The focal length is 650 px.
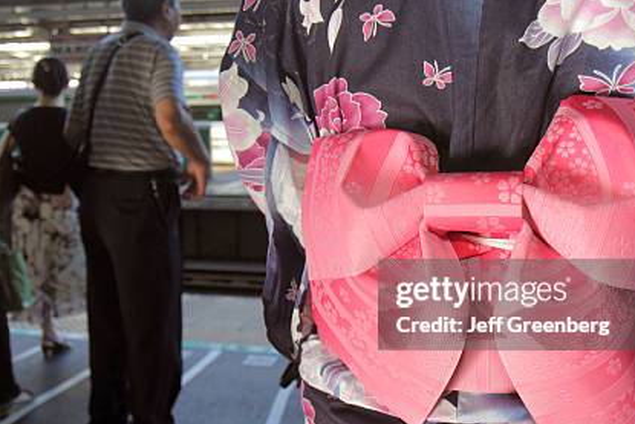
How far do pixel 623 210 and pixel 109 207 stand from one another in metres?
1.77

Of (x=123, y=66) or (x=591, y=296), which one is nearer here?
(x=591, y=296)

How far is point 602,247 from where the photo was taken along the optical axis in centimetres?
65

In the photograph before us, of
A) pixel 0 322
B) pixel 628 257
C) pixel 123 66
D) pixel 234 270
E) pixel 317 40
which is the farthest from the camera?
pixel 234 270

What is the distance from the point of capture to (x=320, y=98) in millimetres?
821

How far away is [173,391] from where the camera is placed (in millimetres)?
2268

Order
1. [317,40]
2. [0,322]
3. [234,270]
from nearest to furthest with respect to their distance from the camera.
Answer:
[317,40]
[0,322]
[234,270]

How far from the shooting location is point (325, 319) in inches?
31.9

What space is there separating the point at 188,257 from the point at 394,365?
5.91m

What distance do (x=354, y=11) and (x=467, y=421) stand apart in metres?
0.49

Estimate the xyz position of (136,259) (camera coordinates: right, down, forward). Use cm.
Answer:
(-60, 16, 211)

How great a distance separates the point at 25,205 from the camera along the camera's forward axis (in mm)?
3269

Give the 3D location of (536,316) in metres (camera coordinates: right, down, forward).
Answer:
(0.23, 0.11, 0.70)

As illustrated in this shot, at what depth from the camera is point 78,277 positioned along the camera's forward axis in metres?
3.32

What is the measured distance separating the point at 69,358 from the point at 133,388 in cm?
138

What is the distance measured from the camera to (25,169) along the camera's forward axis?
7.73ft

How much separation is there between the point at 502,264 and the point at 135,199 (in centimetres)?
161

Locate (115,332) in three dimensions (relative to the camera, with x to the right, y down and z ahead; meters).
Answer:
(-0.72, 0.43, 2.28)

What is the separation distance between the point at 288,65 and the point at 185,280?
5.15m

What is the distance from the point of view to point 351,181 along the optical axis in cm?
72

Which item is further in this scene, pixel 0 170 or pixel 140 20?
pixel 0 170

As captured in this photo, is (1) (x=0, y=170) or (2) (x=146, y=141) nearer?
(2) (x=146, y=141)

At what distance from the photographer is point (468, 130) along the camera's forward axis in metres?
0.73
